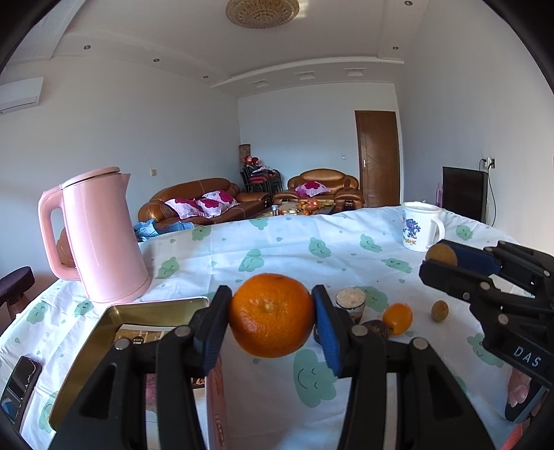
From where this photo was taken, how far away is the spot at x=193, y=90?
The camera is 3.0 m from the spot at x=193, y=90.
From where this photo was taken, how far away is the spot at x=116, y=315?
The camera is 0.2 m from the spot at x=116, y=315.
From where this photo was taken, how far away is the spot at x=375, y=183?
The camera is 3.9 m from the spot at x=375, y=183.
From where this photo was taken, how far away is the spot at x=383, y=246?
The camera is 0.4 m from the spot at x=383, y=246.
From where this photo was taken, how far away is the spot at x=382, y=201?
The camera is 3.9 m from the spot at x=382, y=201.
From where this photo was taken, how far away is the spot at x=415, y=105?
The camera is 2.4 m from the spot at x=415, y=105.
